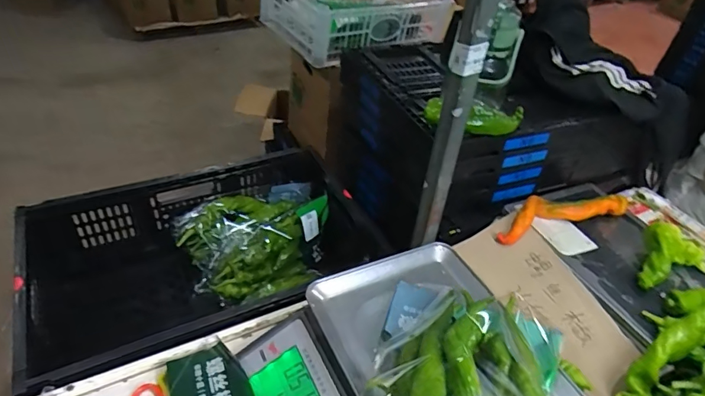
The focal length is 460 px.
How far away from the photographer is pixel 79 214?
0.890 m

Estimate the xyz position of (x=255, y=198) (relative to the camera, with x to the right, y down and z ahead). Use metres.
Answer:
(-0.219, 0.002, 1.048)

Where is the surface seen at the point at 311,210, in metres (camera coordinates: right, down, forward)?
(-0.087, 0.026, 1.000)

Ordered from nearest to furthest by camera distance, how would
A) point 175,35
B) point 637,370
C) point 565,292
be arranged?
1. point 637,370
2. point 565,292
3. point 175,35

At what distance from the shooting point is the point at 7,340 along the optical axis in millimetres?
1458

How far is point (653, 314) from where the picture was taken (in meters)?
0.638

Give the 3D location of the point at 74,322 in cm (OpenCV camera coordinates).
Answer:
(-56.9, 25.5, 95.2)

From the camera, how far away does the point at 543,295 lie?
716 mm

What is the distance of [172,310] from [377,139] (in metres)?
0.558

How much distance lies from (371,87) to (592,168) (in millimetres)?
486

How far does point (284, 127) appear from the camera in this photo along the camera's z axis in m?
1.414

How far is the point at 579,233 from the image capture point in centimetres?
78.1

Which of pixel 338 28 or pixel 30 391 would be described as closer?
pixel 30 391

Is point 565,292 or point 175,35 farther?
point 175,35

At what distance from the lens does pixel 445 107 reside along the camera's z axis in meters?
0.672

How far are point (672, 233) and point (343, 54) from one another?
719mm

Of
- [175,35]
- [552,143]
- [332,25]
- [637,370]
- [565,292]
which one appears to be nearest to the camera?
[637,370]

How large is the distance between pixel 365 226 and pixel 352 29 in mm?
449

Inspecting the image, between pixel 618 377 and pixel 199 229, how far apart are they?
31.25 inches

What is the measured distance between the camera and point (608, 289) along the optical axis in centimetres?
69.4

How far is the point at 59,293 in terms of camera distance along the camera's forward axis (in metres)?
0.998

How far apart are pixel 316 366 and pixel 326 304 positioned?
7.6 centimetres
